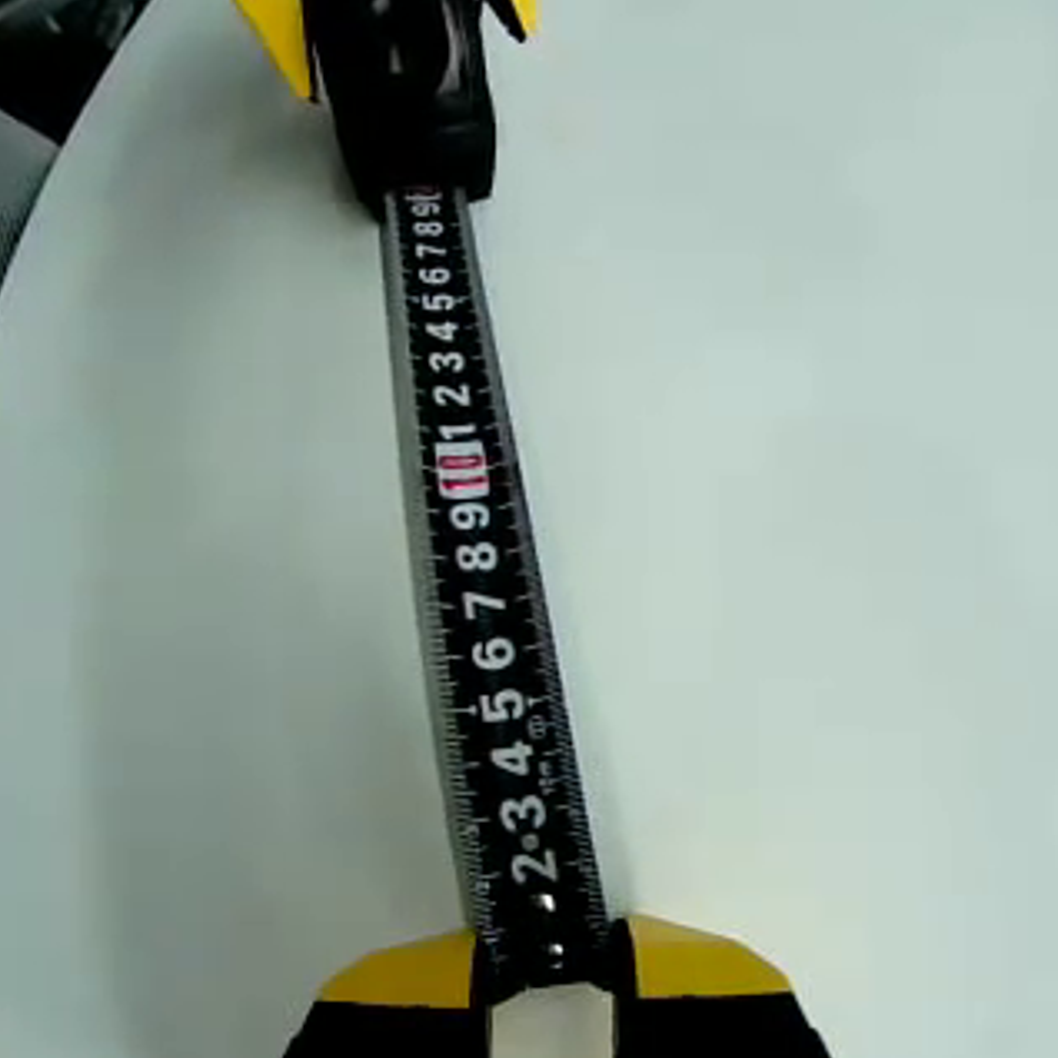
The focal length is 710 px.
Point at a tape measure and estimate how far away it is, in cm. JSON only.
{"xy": [517, 800], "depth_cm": 12.1}
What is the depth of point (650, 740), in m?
0.14
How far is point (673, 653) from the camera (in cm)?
14.3
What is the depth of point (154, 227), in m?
0.20
